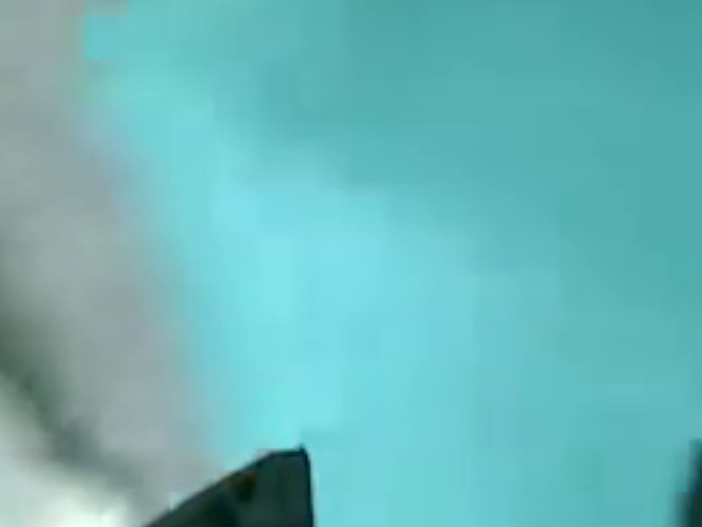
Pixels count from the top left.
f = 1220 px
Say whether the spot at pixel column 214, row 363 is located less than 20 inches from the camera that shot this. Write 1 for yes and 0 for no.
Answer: 1
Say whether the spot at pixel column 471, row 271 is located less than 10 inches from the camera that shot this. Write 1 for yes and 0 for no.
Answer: 1
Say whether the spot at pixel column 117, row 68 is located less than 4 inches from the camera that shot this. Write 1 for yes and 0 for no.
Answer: 0
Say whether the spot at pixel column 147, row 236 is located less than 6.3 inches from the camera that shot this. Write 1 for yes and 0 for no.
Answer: 0
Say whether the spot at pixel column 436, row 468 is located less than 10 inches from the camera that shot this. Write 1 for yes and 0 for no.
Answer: 1
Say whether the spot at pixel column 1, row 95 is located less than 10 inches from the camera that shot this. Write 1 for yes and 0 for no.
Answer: 1
